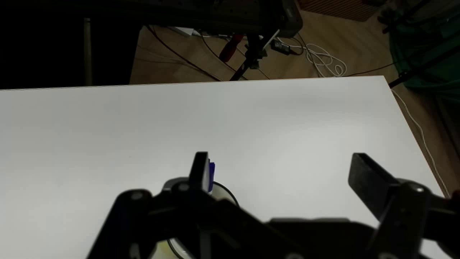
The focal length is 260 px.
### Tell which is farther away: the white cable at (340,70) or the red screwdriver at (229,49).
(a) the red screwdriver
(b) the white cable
(b) the white cable

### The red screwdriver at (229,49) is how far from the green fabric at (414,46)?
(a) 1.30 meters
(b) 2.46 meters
(b) 2.46 meters

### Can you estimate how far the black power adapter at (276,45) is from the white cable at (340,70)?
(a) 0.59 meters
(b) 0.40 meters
(a) 0.59 meters

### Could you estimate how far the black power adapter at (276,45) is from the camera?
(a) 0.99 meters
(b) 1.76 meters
(b) 1.76 meters

